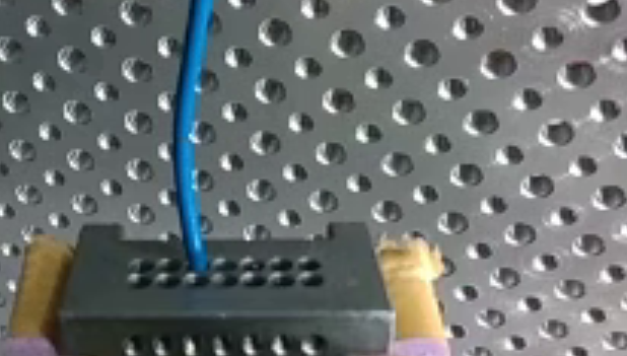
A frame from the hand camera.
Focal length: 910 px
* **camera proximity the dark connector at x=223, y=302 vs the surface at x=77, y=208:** The dark connector at x=223, y=302
